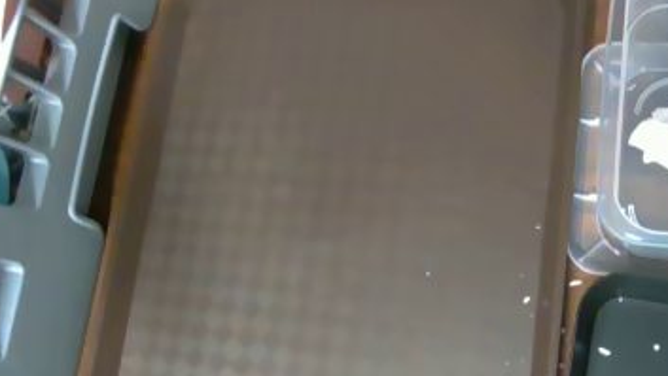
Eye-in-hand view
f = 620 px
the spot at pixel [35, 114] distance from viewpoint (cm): 42.1
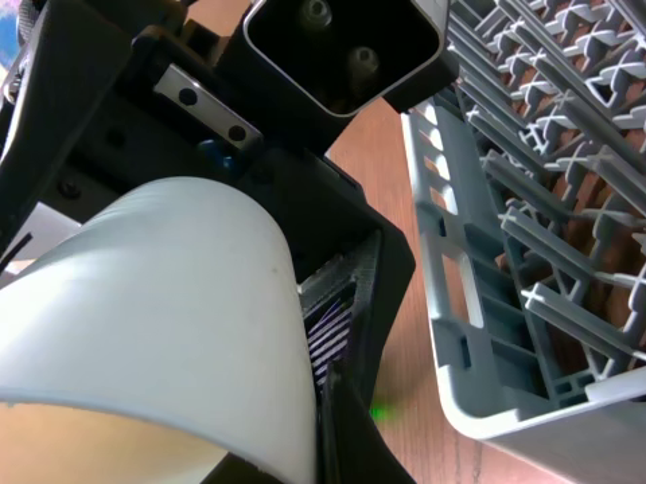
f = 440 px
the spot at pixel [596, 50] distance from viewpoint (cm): 34.4
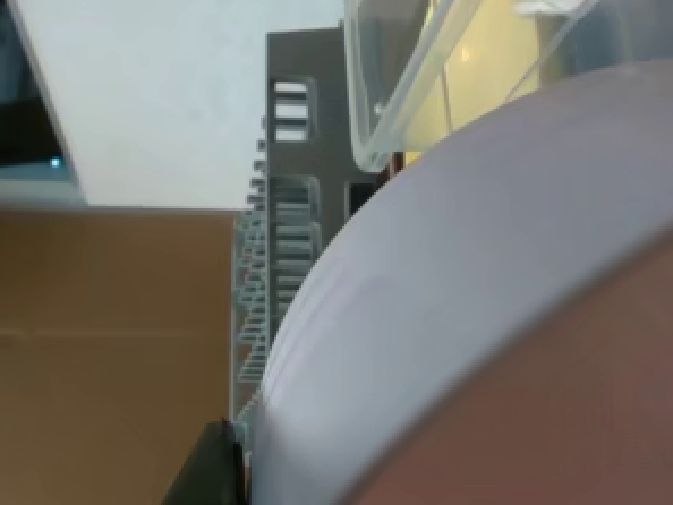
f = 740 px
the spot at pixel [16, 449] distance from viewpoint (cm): 110.8
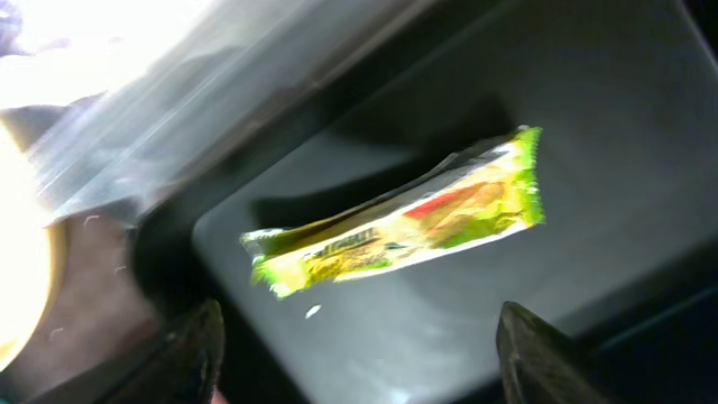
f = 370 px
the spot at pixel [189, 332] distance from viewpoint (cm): 7.9
